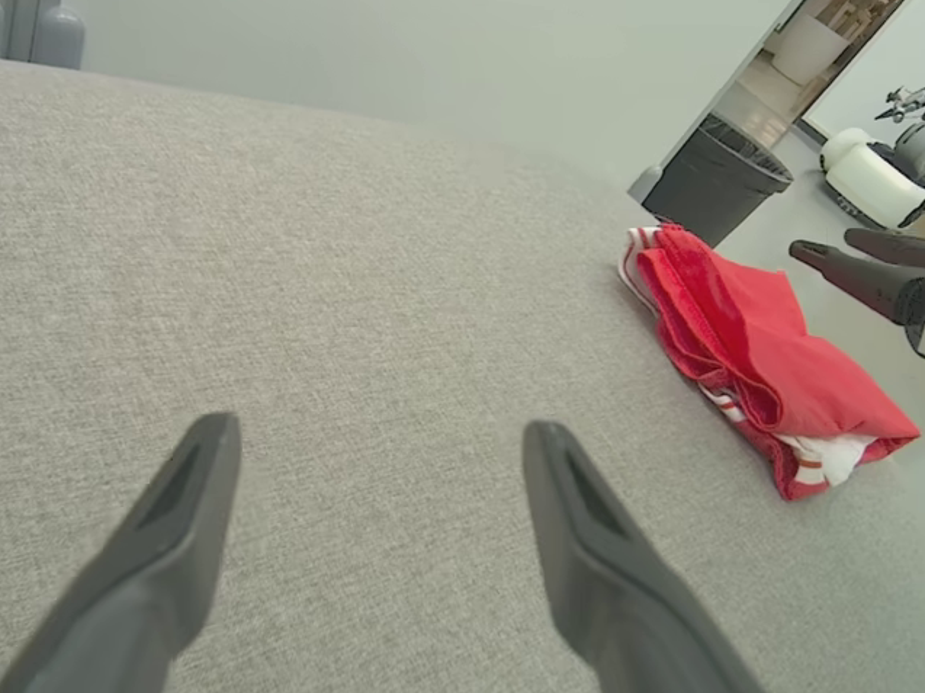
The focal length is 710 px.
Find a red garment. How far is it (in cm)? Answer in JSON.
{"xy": [742, 347], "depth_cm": 38.3}
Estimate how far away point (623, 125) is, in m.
1.084
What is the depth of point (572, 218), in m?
0.493
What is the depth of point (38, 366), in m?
0.209
